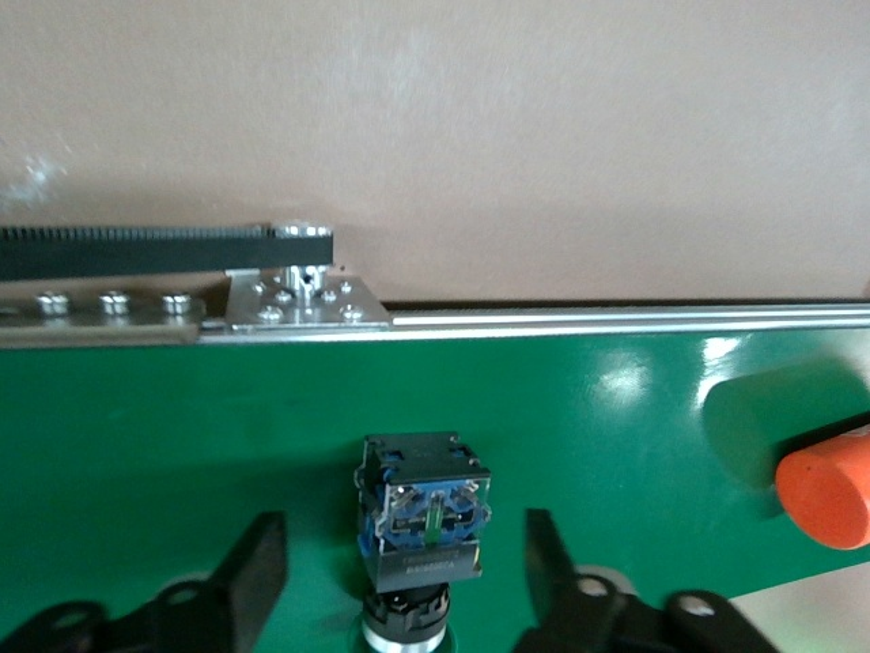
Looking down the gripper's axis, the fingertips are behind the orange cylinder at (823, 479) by 2.7 in.
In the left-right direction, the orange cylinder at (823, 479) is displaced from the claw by 7.1 in to the right.
